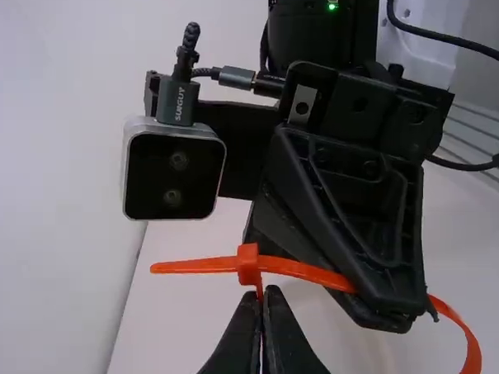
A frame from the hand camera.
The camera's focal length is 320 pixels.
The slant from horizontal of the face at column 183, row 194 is 86°.
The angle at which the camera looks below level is 28°.
